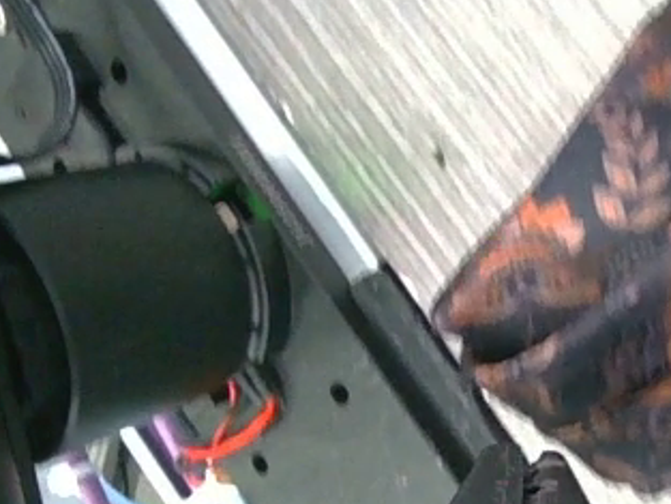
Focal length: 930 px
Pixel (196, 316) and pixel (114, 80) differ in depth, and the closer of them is pixel (196, 316).
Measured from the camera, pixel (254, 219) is 237 millimetres away.
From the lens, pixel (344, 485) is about 241 millimetres away.
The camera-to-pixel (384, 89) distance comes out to 217 millimetres.
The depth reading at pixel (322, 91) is 228 millimetres.
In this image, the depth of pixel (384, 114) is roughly 219 millimetres.
